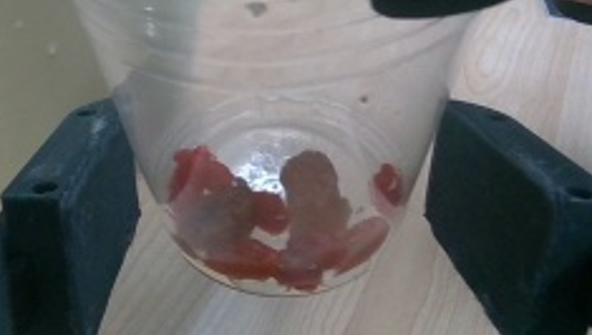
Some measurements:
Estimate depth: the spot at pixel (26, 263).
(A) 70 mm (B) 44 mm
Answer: A
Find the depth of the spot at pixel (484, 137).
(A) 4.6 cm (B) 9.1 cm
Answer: B
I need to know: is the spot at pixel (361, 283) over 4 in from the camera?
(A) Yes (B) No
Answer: A
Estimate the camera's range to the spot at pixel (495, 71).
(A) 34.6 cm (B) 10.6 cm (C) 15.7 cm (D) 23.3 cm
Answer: A
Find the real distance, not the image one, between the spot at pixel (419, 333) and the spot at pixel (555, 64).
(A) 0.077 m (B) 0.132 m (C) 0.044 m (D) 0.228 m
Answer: D
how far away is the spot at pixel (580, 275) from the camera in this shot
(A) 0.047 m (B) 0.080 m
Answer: B
